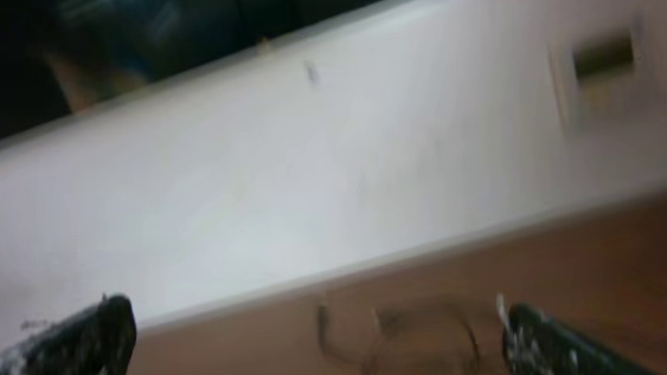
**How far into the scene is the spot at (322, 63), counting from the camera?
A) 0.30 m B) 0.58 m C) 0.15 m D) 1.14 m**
B) 0.58 m

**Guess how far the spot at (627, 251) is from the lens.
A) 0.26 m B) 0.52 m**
B) 0.52 m

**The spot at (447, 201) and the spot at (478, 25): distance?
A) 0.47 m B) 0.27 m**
B) 0.27 m

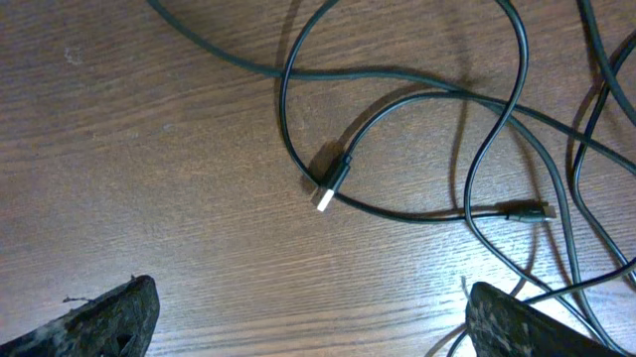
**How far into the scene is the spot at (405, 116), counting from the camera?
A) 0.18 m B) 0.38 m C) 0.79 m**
A) 0.18 m

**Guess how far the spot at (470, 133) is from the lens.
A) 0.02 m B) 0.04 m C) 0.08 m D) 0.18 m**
D) 0.18 m

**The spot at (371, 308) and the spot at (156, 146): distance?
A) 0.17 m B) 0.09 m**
A) 0.17 m

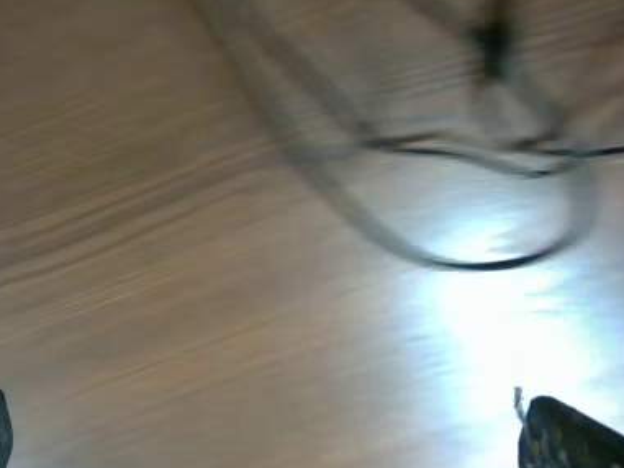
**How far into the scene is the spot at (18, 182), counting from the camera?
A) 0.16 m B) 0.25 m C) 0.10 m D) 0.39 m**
B) 0.25 m

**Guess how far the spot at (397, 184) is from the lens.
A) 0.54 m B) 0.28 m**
B) 0.28 m

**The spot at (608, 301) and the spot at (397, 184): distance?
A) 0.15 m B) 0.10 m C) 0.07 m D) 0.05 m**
A) 0.15 m

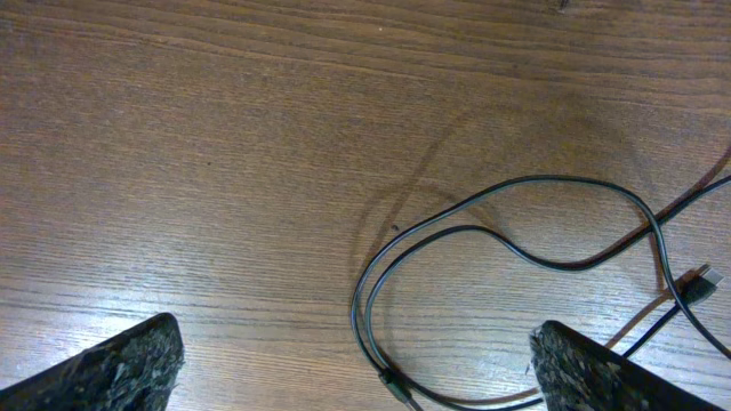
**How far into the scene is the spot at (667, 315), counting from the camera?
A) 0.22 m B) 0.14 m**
A) 0.22 m

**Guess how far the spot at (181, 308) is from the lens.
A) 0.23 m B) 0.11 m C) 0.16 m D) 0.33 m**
A) 0.23 m

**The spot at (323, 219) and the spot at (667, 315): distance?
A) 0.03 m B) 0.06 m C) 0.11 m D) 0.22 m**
D) 0.22 m

